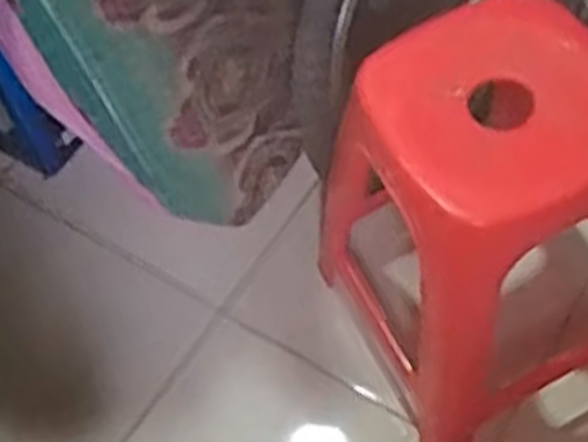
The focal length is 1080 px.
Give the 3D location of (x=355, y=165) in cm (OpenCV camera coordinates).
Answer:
(7.1, -6.3, 122.6)

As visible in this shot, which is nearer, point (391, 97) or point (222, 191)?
point (391, 97)

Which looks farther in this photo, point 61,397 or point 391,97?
point 61,397

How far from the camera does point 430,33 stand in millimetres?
1085

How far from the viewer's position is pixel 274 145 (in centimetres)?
144.0

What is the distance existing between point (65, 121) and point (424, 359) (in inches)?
22.69

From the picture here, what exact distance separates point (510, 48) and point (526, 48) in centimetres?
1.8

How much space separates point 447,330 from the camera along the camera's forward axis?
1.195 m

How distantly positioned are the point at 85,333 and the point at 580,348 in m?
0.741

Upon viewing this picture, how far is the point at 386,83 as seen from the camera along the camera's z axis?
1100mm

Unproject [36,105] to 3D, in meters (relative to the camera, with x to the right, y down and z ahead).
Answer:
(-0.336, -0.152, 1.442)

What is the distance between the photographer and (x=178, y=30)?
1.243 metres

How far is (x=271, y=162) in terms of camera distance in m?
1.459

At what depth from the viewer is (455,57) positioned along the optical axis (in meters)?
1.090

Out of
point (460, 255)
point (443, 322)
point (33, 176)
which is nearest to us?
point (460, 255)

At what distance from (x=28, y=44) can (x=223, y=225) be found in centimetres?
35.4

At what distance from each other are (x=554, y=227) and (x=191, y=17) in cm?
48.3

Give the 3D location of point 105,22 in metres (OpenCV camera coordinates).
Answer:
(-0.206, -0.217, 1.192)

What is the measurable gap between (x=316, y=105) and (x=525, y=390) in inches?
17.35

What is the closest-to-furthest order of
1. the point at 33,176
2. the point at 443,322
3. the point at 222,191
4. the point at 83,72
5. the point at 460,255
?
the point at 460,255, the point at 443,322, the point at 83,72, the point at 222,191, the point at 33,176

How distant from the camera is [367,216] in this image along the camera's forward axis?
1.419m

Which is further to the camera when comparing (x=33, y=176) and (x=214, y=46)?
(x=33, y=176)

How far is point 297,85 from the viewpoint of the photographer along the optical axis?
52.91 inches
